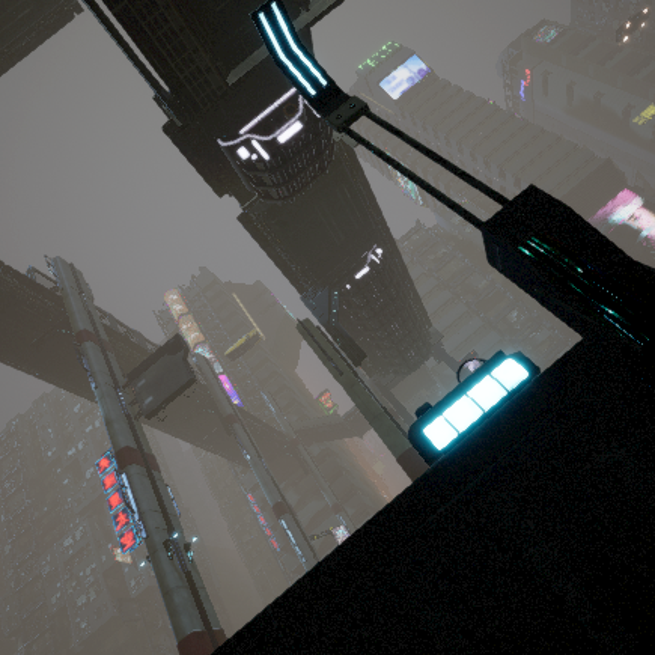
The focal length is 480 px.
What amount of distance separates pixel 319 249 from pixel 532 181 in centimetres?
5364

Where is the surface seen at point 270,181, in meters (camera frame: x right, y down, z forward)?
(-1.88, -4.87, 16.24)

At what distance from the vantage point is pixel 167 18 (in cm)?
1108

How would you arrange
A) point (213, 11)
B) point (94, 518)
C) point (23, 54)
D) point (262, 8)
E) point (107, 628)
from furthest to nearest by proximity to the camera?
point (94, 518), point (107, 628), point (23, 54), point (213, 11), point (262, 8)

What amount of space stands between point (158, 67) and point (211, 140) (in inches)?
144

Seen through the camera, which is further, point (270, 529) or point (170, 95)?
point (270, 529)

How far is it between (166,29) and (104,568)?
241 feet

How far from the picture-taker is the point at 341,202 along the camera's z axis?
2194 cm

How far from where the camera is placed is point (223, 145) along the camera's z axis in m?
14.9

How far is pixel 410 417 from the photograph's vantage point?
1418 inches

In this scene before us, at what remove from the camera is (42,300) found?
31.1 meters

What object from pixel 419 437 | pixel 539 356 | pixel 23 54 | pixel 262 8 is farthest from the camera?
pixel 539 356

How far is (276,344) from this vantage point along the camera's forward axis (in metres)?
80.1

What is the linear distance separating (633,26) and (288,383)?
6304cm

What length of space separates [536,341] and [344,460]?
98.4 feet

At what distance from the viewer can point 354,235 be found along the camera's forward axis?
23722 millimetres

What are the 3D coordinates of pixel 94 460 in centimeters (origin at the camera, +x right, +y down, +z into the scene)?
(-3719, 2130, 7899)

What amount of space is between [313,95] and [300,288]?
63.0 ft

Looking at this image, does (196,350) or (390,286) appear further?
(196,350)

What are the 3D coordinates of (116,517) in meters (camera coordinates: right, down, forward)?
(-9.46, 8.58, 22.20)

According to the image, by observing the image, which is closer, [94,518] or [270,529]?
[270,529]

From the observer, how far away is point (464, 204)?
73620 mm

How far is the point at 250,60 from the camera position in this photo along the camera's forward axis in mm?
13074
